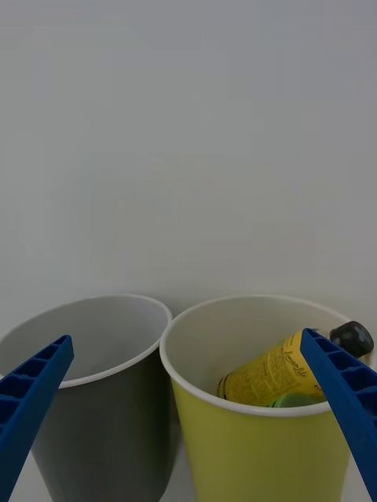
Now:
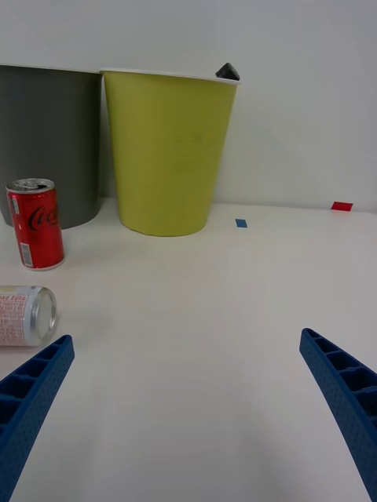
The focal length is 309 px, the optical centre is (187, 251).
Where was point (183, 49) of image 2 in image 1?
[275, 259]
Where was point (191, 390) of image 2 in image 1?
out of view
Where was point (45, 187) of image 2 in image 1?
out of view
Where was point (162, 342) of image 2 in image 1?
out of view
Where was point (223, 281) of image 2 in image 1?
out of view
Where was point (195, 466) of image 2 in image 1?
out of view
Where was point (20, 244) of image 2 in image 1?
out of view
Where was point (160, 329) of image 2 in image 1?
out of view
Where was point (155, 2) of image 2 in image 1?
[233, 215]
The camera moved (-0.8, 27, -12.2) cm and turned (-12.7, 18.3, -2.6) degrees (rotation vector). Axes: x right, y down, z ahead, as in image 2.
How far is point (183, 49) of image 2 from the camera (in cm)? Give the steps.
Same point in image 1: (275, 259)
Lens distortion: small
With the camera's turn undone = (275, 259) rotated by (12.7, -18.3, 2.6) degrees = (175, 192)
Disparity in y = 192 - 49 = 143 px
Pixels from centre = 192 - 251 = -59 px
Depth = (focal length * move down - pixels from centre * move ahead) / disparity = (309 * 27 - (-59) * (-12.2)) / 143 = (8343 - 719.8) / 143 = 7623.2 / 143 = 53.3 cm
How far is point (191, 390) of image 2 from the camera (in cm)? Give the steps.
Same point in image 1: out of view, so can't triangulate
Depth ~ 25.4 cm
